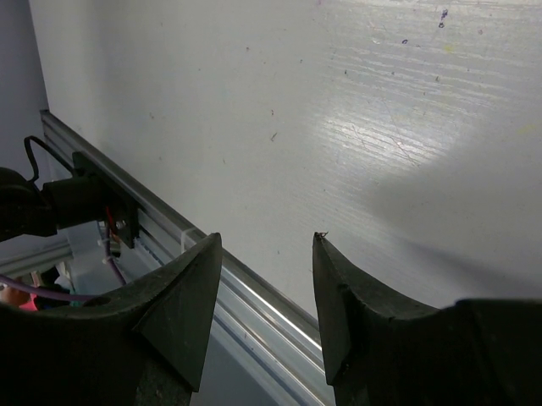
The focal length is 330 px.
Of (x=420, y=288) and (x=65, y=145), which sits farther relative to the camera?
(x=65, y=145)

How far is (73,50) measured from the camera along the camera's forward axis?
0.424 metres

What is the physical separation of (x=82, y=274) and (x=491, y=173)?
0.778 m

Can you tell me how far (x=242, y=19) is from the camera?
201mm

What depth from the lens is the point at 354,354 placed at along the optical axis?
6.8 cm

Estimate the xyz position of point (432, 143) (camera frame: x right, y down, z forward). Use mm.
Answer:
(66, -25, 141)

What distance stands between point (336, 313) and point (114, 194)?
38.5 cm

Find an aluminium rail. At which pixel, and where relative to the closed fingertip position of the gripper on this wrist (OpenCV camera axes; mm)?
[255, 296], offset (-12, 56, 111)

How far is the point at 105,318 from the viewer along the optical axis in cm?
5.4

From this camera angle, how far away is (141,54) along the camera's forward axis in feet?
0.982

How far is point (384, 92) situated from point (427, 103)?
0.020 m

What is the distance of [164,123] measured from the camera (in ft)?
0.985

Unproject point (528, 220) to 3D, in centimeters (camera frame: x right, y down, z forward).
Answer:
(9.4, 0.7, 12.3)

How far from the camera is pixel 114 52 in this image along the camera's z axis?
0.338 metres

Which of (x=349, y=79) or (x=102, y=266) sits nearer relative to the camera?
(x=349, y=79)

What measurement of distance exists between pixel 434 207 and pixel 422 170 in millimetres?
17

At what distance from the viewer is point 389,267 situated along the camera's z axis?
0.559ft

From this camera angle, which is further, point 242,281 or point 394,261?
point 242,281
